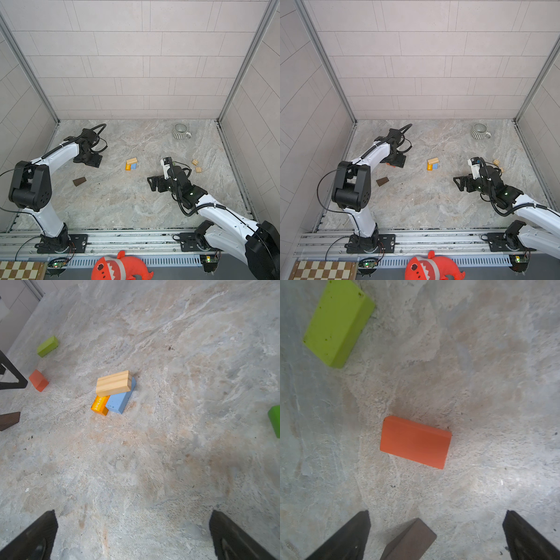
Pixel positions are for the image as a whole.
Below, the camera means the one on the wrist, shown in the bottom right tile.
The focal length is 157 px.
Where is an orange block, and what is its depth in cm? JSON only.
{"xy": [415, 441], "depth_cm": 13.6}
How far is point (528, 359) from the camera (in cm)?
12.2
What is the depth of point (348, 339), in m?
0.128
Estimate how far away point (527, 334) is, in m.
0.119
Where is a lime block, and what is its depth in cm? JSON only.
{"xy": [338, 322], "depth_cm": 12.2}
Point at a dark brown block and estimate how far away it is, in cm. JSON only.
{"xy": [410, 540], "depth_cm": 16.9}
